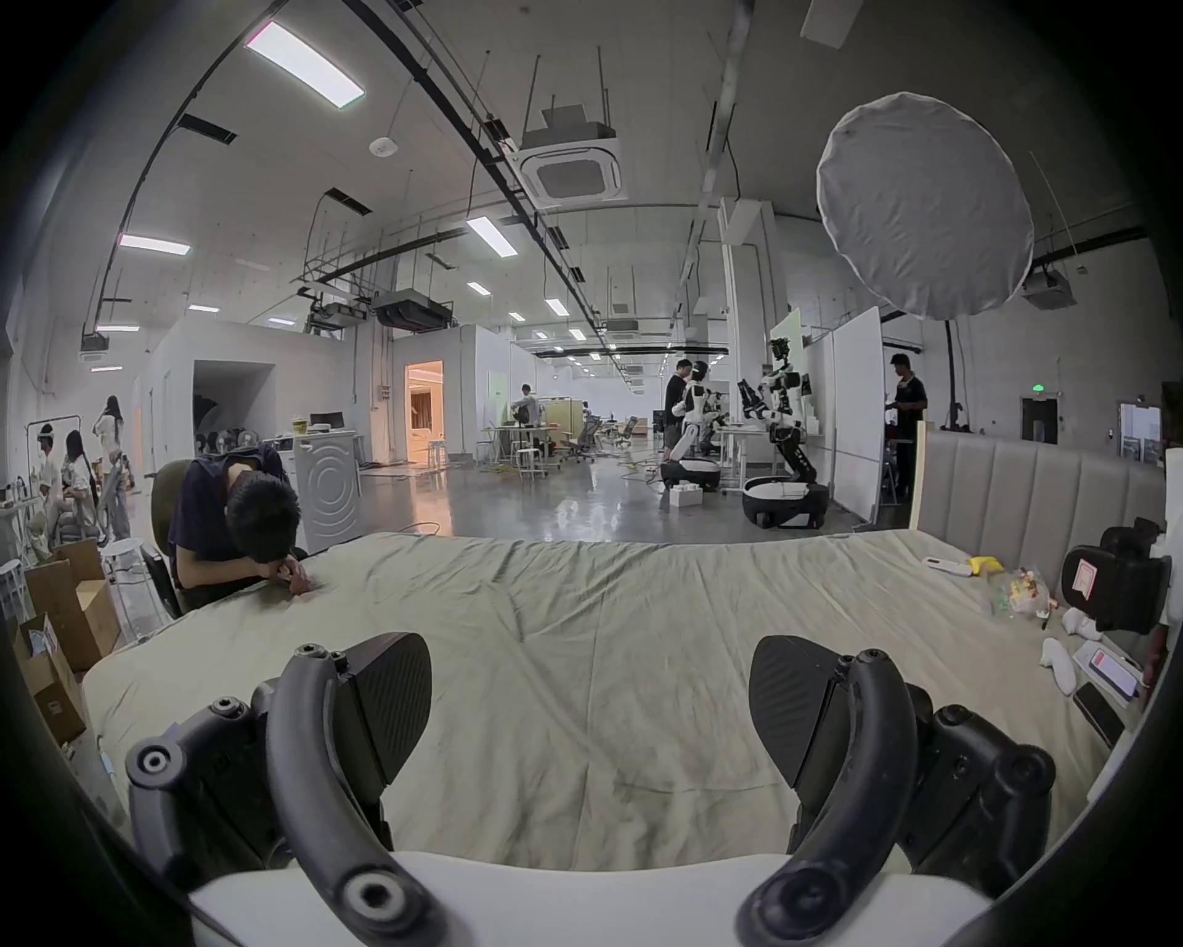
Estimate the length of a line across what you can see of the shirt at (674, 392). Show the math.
Actual size ≈ 63.1 cm
Opposite edges: (669, 423), (678, 375)
Apparent size = √((678 − 669)² + (423 − 375)²) = 49 px
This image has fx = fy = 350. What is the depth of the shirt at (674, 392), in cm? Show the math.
Distance from the camera = focal length × actual size / apparent size = 350 × 63.1 / 49 = 450.7 cm
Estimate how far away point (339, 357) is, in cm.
607.5
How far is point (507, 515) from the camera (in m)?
3.46
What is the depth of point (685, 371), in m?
4.13
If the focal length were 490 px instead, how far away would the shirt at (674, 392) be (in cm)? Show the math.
Distance from the camera = focal length × actual size / apparent size = 490 × 63.1 / 49 = 631.0 cm
